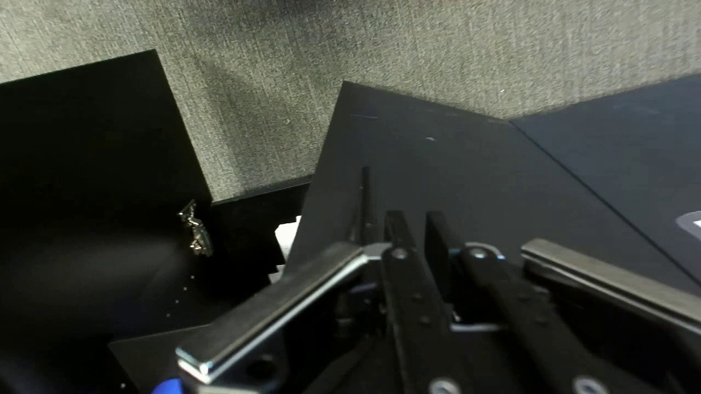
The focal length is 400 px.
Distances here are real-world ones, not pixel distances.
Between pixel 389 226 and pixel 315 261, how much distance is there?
0.160 ft

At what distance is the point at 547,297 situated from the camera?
116 mm

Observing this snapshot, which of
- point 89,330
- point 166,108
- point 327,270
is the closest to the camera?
point 327,270

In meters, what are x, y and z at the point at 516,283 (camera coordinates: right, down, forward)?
(0.043, 0.022, 0.106)

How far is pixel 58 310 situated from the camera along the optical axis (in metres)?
0.44

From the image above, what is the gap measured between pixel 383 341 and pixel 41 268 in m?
0.48

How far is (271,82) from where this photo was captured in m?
0.83

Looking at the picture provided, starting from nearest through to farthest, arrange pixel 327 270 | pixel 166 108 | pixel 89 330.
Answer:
pixel 327 270 → pixel 89 330 → pixel 166 108

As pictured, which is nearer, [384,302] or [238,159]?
[384,302]

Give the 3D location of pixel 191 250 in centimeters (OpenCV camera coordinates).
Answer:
(-27.7, 9.1, 69.6)

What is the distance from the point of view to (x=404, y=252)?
0.422ft

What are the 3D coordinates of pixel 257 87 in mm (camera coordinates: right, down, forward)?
(-194, -230, 832)

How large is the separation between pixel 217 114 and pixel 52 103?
14.98 inches

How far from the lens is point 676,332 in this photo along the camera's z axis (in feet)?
0.31

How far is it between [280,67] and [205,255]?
400mm

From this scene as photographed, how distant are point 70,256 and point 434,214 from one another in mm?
480

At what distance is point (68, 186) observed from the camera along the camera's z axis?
0.49 meters

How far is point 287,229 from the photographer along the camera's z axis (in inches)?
30.44

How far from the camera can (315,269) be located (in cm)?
11.8

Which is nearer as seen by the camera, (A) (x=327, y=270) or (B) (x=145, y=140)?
(A) (x=327, y=270)

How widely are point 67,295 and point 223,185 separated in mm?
481

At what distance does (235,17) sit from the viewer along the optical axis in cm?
77.2

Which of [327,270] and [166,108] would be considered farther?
[166,108]
